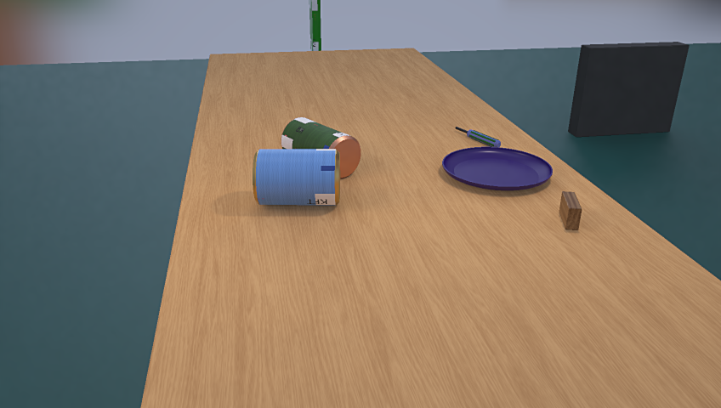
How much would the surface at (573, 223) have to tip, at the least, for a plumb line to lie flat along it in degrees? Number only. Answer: 0
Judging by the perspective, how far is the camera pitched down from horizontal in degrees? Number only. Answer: 25
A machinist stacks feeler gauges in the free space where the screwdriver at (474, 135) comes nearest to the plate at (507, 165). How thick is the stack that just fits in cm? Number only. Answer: 3
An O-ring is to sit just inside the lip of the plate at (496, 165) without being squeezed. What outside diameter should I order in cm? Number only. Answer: 16
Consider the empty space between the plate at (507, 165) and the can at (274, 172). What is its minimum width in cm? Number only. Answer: 16
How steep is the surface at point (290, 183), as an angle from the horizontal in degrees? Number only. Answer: 80
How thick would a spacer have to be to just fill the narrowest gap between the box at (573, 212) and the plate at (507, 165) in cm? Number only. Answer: 6
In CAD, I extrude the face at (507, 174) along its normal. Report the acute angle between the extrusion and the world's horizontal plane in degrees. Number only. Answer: 90
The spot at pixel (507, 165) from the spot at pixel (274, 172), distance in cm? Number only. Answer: 38
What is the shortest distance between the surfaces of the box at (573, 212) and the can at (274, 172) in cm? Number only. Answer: 29
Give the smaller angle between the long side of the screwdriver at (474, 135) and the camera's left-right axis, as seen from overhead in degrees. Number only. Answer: 57
